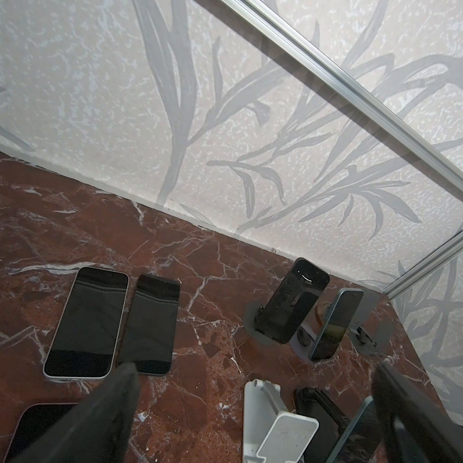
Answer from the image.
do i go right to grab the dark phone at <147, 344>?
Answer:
no
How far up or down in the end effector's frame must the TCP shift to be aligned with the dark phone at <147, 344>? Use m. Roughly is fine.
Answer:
down by 0.22 m
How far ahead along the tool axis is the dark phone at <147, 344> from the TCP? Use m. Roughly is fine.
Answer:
around 0.21 m
